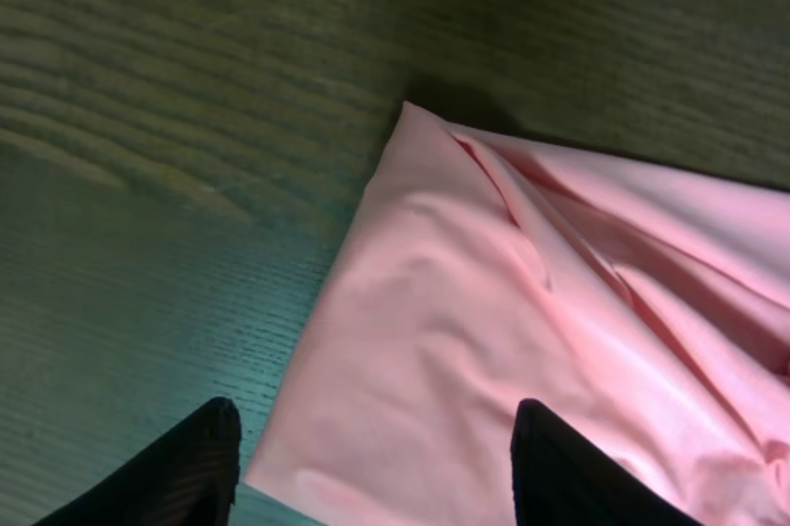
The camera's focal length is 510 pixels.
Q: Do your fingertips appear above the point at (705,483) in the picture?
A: yes
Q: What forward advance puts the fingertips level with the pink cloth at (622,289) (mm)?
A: about 106 mm
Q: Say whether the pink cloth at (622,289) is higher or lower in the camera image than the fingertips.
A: higher
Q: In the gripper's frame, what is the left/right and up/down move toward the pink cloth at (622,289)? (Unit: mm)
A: 103 mm to the right, 34 mm down
